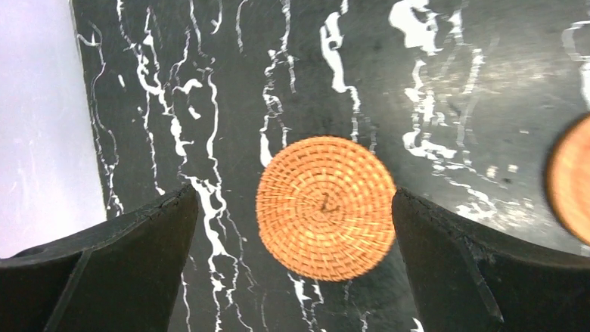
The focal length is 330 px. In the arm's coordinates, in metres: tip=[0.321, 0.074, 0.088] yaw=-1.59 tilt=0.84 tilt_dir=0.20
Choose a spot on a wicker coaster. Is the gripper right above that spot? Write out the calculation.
Wicker coaster: pixel (325, 187)
Going straight down, the gripper lands at: (320, 173)
Error right in the picture ≈ 0.004 m
Error up in the picture ≈ -0.009 m
Picture right, in the arm's axes = (cos(yaw), sin(yaw)) = (cos(-1.59), sin(-1.59)) = (-0.019, -1.000)
Picture up, in the arm's axes = (-sin(yaw), cos(yaw)) = (1.000, -0.019)
Move = error right × picture right + error up × picture up = 0.004 × (-0.019, -1.000) + (-0.009) × (1.000, -0.019) = (-0.009, -0.004) m
Goal = tip + move = (0.321, 0.074) + (-0.009, -0.004) = (0.312, 0.070) m
Distance to move = √((-0.009)² + (-0.004)²) = 0.010 m
Lined up (within 0.02 m)? 0.010 < 0.02, so yes
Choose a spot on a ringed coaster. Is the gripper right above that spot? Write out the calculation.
Ringed coaster: pixel (586, 171)
Going straight down, the gripper lands at: (320, 173)
Error right in the picture ≈ 0.152 m
Error up in the picture ≈ 0.006 m
Picture right, in the arm's axes = (cos(yaw), sin(yaw)) = (cos(-1.59), sin(-1.59)) = (-0.019, -1.000)
Picture up, in the arm's axes = (-sin(yaw), cos(yaw)) = (1.000, -0.019)
Move = error right × picture right + error up × picture up = 0.152 × (-0.019, -1.000) + 0.006 × (1.000, -0.019) = (0.003, -0.152) m
Goal = tip + move = (0.321, 0.074) + (0.003, -0.152) = (0.324, -0.078) m
Distance to move = √(0.003² + (-0.152)²) = 0.152 m
Lined up (within 0.02 m)? 0.152 ≥ 0.02, so no
